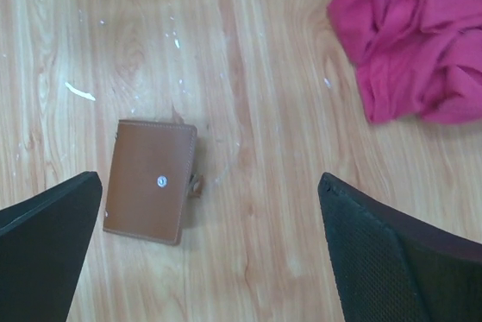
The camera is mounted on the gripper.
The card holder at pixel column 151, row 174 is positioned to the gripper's left.
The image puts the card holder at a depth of 0.330 meters.
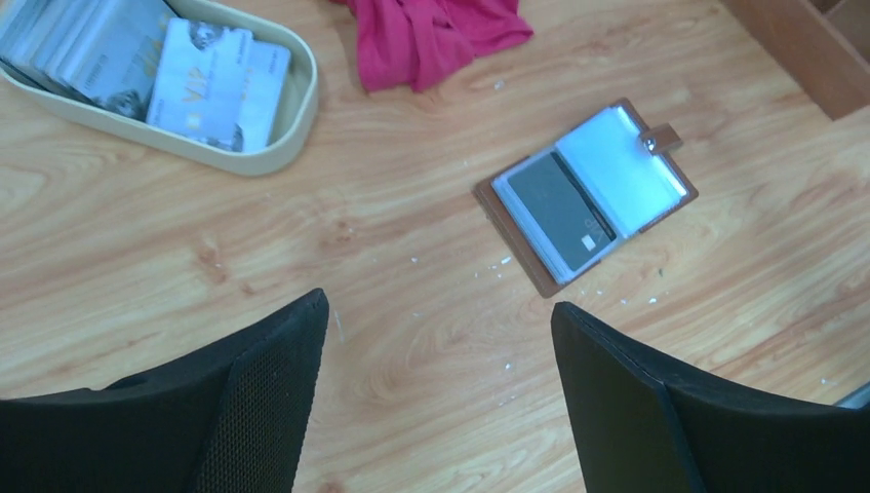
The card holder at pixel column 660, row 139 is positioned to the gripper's right.
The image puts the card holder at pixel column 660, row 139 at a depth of 0.354 meters.
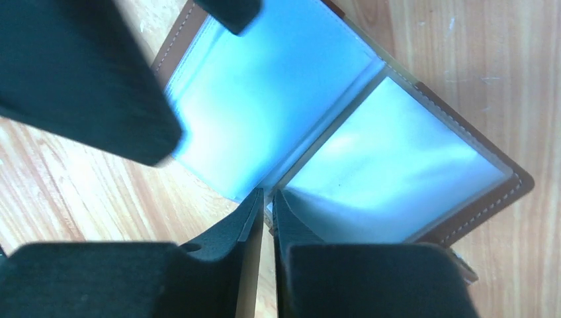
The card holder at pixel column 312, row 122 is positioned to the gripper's right.
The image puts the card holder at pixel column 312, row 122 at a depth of 0.129 meters.
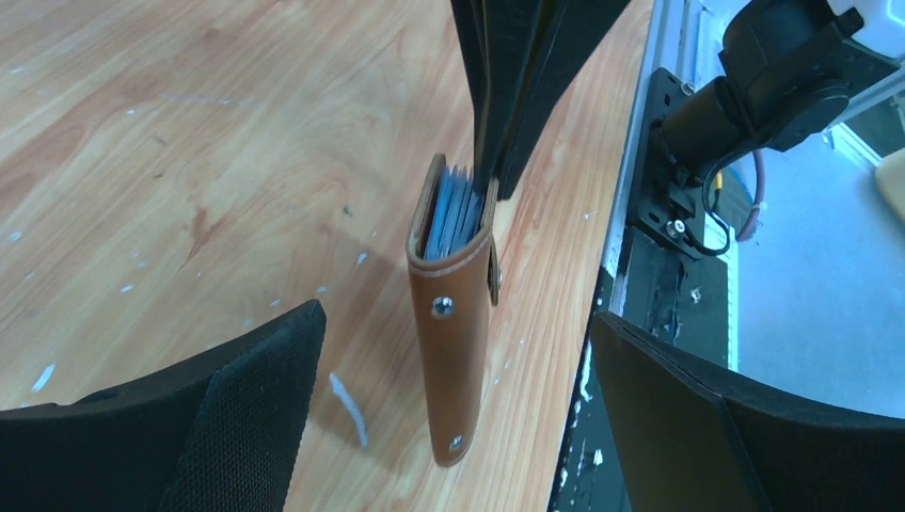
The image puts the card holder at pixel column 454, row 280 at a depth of 0.124 meters.
